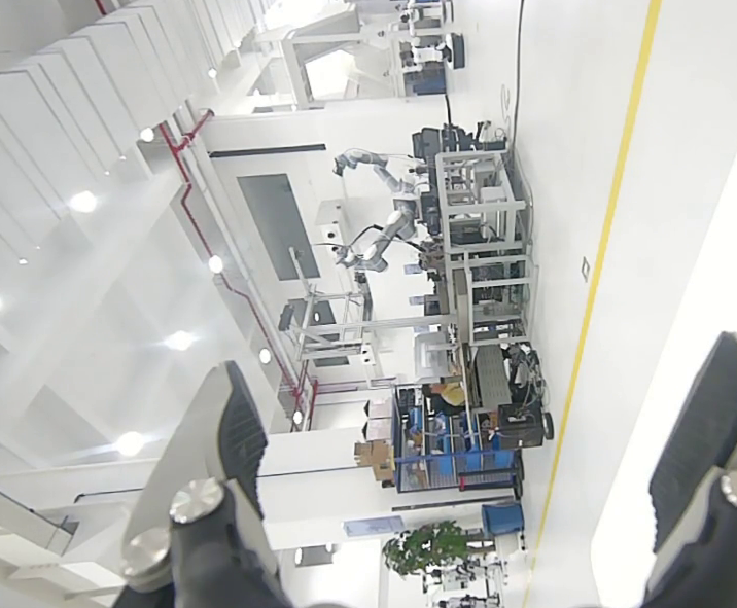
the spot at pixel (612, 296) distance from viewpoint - 7.4 ft
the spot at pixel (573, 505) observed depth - 10.4 ft
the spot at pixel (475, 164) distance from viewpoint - 13.3 ft
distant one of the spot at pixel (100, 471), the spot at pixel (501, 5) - the spot at pixel (100, 471)
